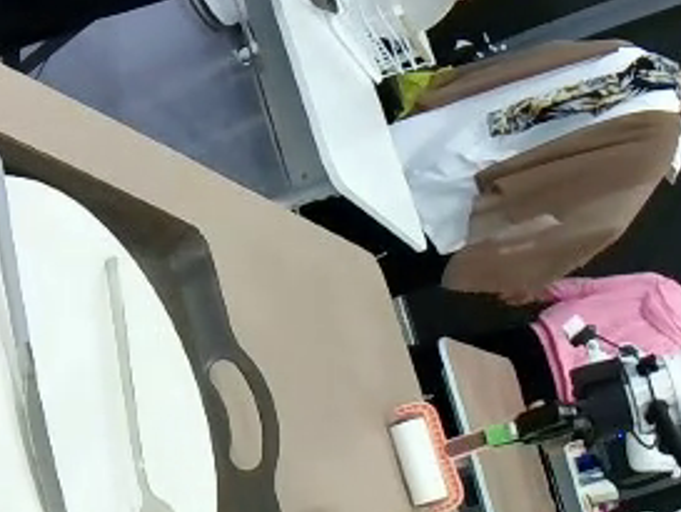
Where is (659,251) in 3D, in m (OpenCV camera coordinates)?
(1.788, -0.059, 4.885)

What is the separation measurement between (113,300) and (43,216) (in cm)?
7.4

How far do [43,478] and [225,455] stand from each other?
228mm

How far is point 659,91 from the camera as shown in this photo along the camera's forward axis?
6.872ft

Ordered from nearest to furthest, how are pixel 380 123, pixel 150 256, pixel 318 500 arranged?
pixel 150 256, pixel 318 500, pixel 380 123

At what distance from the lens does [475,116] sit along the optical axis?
7.196 feet

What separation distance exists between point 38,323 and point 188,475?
142mm

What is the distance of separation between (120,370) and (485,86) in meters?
1.87

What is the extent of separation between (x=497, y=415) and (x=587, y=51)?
988mm

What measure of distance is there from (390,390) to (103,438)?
0.68 metres

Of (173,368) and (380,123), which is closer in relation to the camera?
(173,368)

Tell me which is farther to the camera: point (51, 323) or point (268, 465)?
point (268, 465)

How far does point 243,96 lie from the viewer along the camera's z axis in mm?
3715

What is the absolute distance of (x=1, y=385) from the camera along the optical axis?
1.348 feet

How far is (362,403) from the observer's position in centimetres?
100.2

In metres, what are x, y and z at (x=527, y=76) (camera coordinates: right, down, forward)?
(0.463, -0.454, 2.207)

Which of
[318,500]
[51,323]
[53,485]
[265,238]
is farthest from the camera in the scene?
[265,238]

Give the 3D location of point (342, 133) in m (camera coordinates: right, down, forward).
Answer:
(0.004, -0.197, 1.451)

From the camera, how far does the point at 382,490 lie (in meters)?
0.95

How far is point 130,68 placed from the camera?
2.78 metres

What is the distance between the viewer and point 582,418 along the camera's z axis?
3.301 ft

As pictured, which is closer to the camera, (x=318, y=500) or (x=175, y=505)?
(x=175, y=505)

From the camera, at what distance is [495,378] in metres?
2.52
